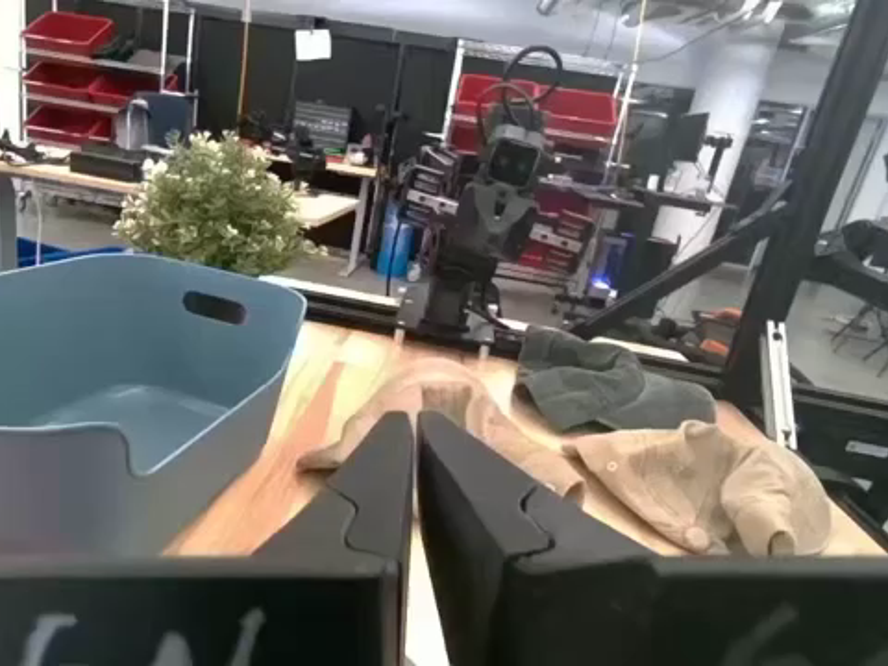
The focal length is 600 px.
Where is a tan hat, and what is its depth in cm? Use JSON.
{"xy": [727, 493], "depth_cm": 44.9}
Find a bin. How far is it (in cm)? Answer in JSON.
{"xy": [69, 407], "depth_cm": 46.0}
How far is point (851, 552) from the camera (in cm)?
45.3
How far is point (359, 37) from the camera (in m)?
4.150
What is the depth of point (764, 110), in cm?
385.2
